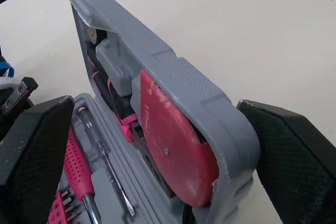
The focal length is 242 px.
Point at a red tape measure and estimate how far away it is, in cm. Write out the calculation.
Position in the image: (178, 142)
Opposite edges: (140, 90), (210, 198)
Size in the image = √((210 − 140)² + (198 − 90)²) = 129 px
Real size ≈ 4.9 cm
Distance = focal length × real size ÷ size in the image = 242 × 4.9 ÷ 129 = 9.2 cm
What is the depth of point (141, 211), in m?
0.187
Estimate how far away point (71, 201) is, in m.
0.216
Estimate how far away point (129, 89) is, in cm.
13.3
